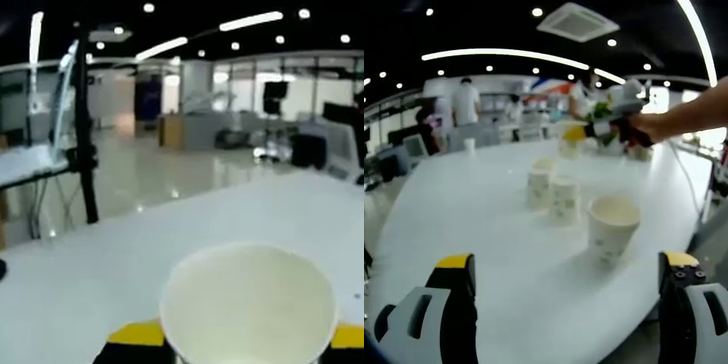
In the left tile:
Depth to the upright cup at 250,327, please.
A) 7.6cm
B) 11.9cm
B) 11.9cm
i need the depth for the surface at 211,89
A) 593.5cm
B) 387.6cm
A) 593.5cm
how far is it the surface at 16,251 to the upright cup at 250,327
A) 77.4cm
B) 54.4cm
B) 54.4cm
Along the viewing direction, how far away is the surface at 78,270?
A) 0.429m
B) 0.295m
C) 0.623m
A) 0.429m
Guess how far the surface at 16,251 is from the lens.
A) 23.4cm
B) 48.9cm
B) 48.9cm
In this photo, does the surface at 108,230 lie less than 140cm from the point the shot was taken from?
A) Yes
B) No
A) Yes
